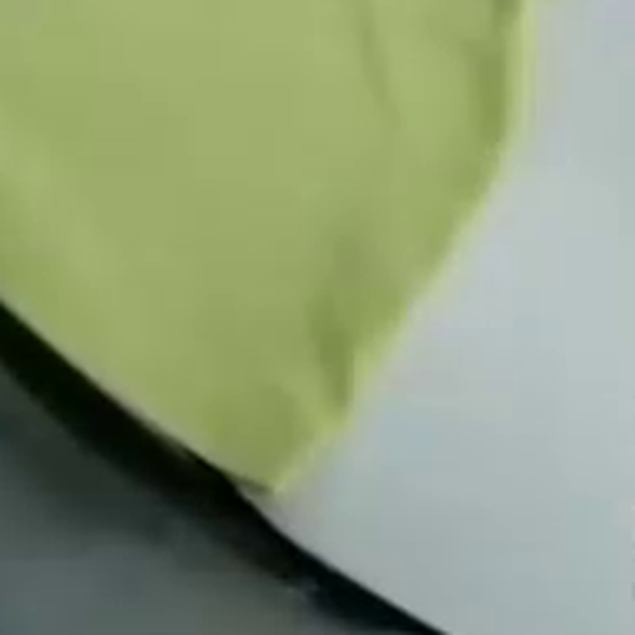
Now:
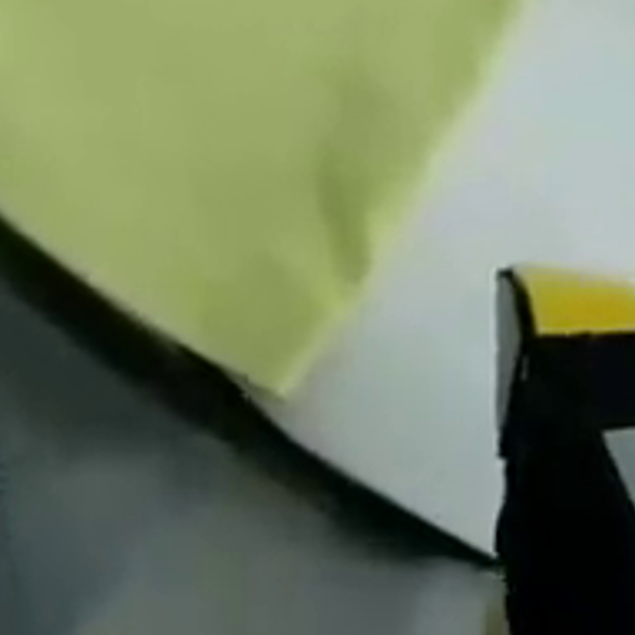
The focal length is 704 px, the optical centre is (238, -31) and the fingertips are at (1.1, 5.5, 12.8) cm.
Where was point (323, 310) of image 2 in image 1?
[313, 430]
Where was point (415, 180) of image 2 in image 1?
[395, 328]
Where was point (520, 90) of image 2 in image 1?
[488, 257]
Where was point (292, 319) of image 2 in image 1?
[286, 435]
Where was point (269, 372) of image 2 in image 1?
[265, 477]
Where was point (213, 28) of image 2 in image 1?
[228, 189]
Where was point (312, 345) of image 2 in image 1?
[303, 459]
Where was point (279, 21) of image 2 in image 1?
[286, 188]
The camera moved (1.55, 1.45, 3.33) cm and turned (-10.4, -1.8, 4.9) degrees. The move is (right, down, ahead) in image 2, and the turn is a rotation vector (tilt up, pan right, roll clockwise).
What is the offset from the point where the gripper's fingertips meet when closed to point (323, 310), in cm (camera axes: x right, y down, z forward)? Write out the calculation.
Match in image 1: (313, 430)
Lens distortion: too large to triangulate
Depth by eye: about 14.5 cm
Right of the camera: about 1.9 cm
Down from the camera: about 7.7 cm
From the fingertips = (right, down, depth) - fingertips = (1.9, 7.7, 14.5) - (1.1, 5.5, 12.8) = (0.8, 2.2, 1.7) cm
Between the fingers? no
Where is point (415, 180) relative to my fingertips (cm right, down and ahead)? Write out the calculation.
Match in image 1: (395, 328)
Lens distortion: too large to triangulate
Depth by eye: about 16.2 cm
Right of the camera: about 4.3 cm
Down from the camera: about 5.1 cm
From the fingertips = (right, down, depth) - fingertips = (4.3, 5.1, 16.2) - (1.1, 5.5, 12.8) = (3.2, -0.4, 3.4) cm
Between the fingers? no
